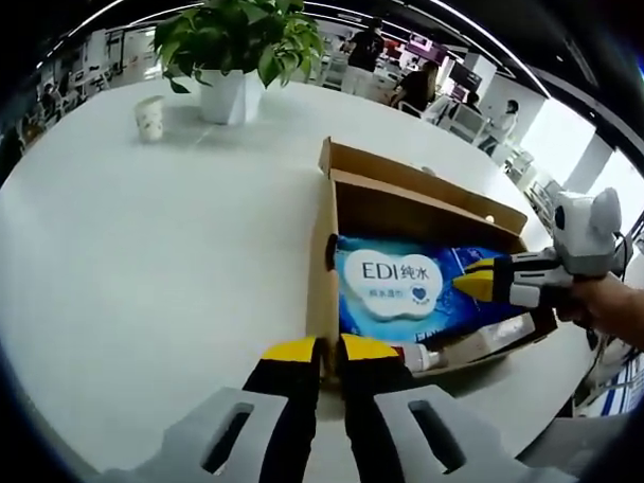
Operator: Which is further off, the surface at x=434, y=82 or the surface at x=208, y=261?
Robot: Comparing the surface at x=208, y=261 and the surface at x=434, y=82, the more distant object is the surface at x=434, y=82.
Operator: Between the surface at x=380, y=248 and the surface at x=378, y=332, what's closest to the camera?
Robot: For the surface at x=380, y=248 versus the surface at x=378, y=332, closer to the camera is the surface at x=378, y=332.
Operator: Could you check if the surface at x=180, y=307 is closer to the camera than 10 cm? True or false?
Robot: False.
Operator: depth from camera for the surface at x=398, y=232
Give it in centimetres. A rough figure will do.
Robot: Relative to the camera, the surface at x=398, y=232 sits at a depth of 23 cm.
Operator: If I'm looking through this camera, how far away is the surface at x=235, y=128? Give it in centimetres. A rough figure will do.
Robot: In camera coordinates, the surface at x=235, y=128 has a depth of 40 cm.
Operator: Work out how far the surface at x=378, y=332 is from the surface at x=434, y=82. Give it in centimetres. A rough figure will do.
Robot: A string stretched from the surface at x=378, y=332 to the surface at x=434, y=82 would measure 288 cm.
